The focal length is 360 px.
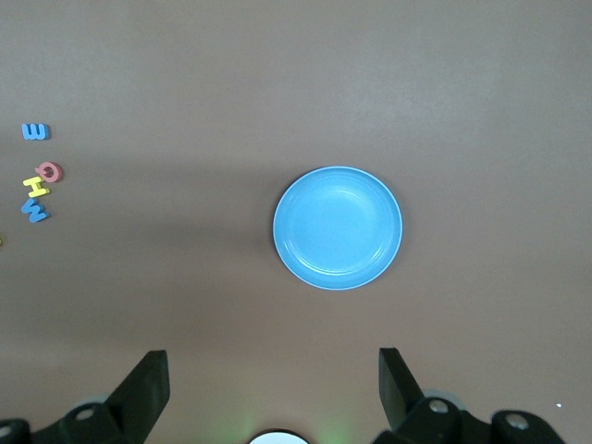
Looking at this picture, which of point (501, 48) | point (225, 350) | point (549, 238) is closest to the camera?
point (501, 48)

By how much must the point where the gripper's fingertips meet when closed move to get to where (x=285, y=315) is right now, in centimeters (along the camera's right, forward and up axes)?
(-1.1, 45.3, -10.0)

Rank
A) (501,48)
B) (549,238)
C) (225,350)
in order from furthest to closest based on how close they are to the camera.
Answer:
(225,350)
(549,238)
(501,48)

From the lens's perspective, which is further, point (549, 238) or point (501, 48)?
point (549, 238)

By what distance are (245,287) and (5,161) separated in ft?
1.461

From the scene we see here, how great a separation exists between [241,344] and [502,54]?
61.1 cm

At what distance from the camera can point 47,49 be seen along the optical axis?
53.4 cm

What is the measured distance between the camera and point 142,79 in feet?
1.756

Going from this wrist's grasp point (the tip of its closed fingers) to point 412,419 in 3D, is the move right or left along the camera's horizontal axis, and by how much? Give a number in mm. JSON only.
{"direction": "right", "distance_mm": 43}

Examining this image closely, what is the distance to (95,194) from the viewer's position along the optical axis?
586mm

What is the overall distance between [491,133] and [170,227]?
51.7cm

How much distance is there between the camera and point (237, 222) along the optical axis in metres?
0.581

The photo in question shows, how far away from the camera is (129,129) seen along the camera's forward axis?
1.822 feet

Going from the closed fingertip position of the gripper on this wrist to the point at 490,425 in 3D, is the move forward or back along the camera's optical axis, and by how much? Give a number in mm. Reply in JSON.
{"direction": "back", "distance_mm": 64}

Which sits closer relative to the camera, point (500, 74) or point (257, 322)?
point (500, 74)

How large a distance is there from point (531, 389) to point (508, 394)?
39 mm

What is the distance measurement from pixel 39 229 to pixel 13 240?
5.6 centimetres

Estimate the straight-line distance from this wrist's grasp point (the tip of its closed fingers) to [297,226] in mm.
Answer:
409

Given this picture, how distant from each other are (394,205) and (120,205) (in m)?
0.440

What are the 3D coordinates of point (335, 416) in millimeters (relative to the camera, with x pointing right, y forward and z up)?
(69, 661, -359)

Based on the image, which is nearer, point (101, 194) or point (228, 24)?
point (228, 24)

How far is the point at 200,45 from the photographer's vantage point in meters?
0.518

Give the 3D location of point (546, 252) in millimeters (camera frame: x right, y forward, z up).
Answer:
(390, 558, -47)

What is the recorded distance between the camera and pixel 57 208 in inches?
23.48

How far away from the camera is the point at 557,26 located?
48.0cm

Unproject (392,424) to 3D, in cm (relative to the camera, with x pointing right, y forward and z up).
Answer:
(3.3, 12.6, -7.1)

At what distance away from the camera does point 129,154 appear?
1.855 feet
